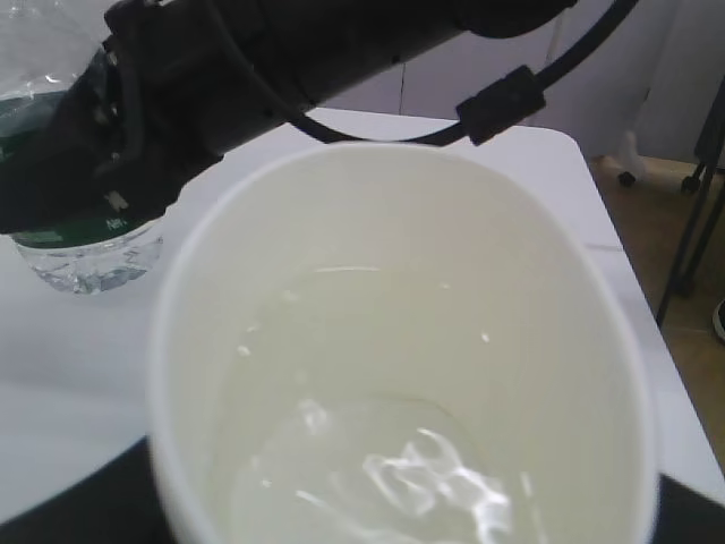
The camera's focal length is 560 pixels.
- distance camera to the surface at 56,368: 28.4 cm
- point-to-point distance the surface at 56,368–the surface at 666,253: 124.1 cm
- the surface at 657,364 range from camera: 31.1 cm
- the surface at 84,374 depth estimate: 28.2 cm
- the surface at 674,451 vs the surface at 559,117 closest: the surface at 674,451
